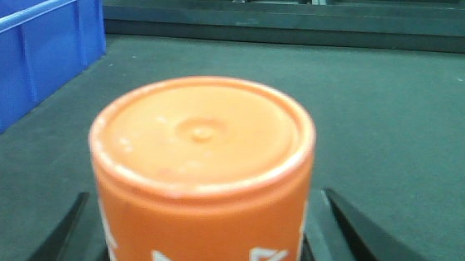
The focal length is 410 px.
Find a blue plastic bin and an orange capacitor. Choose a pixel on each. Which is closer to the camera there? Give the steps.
Blue plastic bin: at (15, 37), depth ≈ 66.1 cm
Orange capacitor: at (203, 158), depth ≈ 7.6 cm
Compare the depths: 7.6 < 66.1
Closer: orange capacitor
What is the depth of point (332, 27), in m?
1.020
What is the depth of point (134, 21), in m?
1.139
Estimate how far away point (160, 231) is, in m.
0.071
